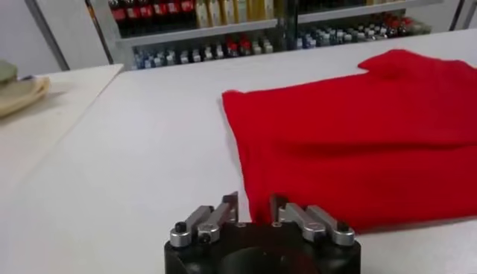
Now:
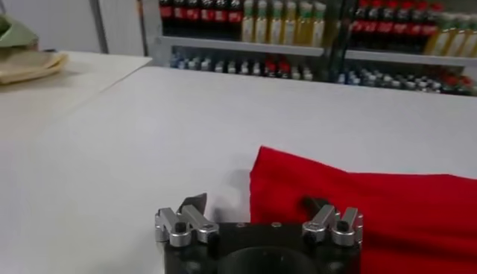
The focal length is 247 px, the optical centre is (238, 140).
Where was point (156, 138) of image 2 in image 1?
[152, 129]
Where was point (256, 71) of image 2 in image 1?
[220, 53]
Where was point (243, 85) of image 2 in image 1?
[211, 71]
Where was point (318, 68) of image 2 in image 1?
[277, 38]
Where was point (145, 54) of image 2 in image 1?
[110, 61]
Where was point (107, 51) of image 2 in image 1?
[68, 67]
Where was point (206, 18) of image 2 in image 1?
[160, 13]
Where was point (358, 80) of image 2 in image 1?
[315, 42]
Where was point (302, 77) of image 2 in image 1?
[263, 51]
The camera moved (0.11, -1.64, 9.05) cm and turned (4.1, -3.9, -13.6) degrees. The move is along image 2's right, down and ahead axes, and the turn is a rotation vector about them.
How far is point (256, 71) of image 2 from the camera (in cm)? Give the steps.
Match in image 1: (220, 53)
Lens distortion: small
With the camera's turn undone = (220, 53) rotated by (-4.1, 3.9, 13.6) degrees = (255, 72)
Parallax in x = 255 - 256 = -1 px, too small to triangulate
Depth by eye ≈ 136.9 cm
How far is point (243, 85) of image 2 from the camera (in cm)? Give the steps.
Match in image 1: (211, 71)
Lens distortion: small
With the camera's turn undone = (211, 71) rotated by (-4.1, 3.9, 13.6) degrees = (243, 87)
Parallax in y = 87 - 85 = 2 px, too small to triangulate
Depth by eye ≈ 52.2 cm
